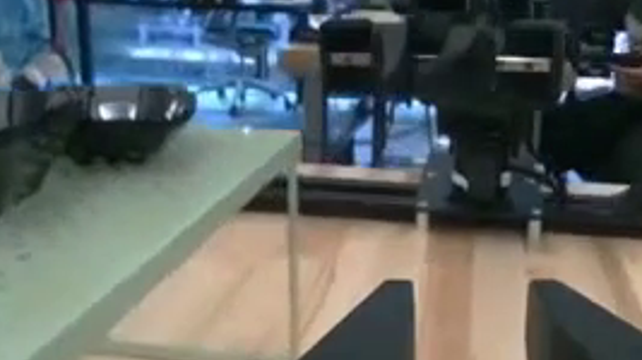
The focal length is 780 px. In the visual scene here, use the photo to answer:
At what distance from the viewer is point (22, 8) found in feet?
16.532

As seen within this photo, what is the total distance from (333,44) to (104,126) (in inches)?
10.82

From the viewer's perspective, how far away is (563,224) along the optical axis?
745 millimetres

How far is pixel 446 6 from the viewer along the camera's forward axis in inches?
23.25

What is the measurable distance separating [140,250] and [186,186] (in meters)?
0.083

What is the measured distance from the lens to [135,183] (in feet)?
1.199

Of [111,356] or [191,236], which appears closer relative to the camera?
[191,236]

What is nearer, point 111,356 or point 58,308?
point 58,308

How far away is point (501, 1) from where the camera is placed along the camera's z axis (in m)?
0.636

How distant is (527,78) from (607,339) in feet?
1.648

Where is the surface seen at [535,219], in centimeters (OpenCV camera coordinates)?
(20.4, 3.8, 72.2)

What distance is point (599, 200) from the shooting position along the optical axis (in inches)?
30.45

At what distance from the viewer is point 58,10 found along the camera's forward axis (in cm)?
505.6

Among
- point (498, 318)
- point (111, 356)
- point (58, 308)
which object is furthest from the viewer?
point (498, 318)

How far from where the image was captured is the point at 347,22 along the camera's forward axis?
61.3cm

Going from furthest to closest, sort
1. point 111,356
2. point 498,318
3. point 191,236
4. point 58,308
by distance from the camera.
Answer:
1. point 498,318
2. point 111,356
3. point 191,236
4. point 58,308

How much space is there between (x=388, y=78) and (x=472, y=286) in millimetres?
188

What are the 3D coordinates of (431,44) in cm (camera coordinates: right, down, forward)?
(8.6, -10.4, 59.3)

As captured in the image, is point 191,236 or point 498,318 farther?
point 498,318

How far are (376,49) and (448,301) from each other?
0.202 meters

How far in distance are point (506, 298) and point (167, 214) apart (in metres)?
0.357

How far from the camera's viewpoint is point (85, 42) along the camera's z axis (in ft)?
16.640

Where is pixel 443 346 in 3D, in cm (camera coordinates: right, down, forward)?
(8.5, 11.4, 52.6)
